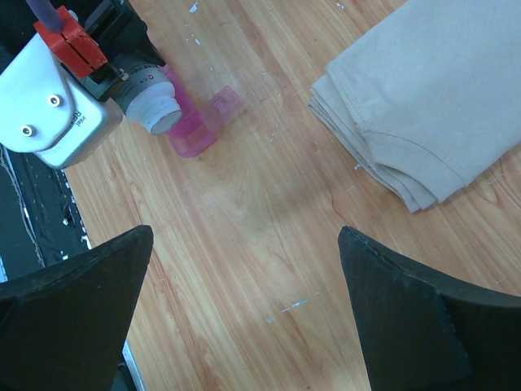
Operator: distance from fingertips to the bottle seen at (145, 98)?
Robot: 17.7 centimeters
Operator: Distance from the end of the fingers to the beige cloth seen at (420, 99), please.
Robot: 19.6 centimeters
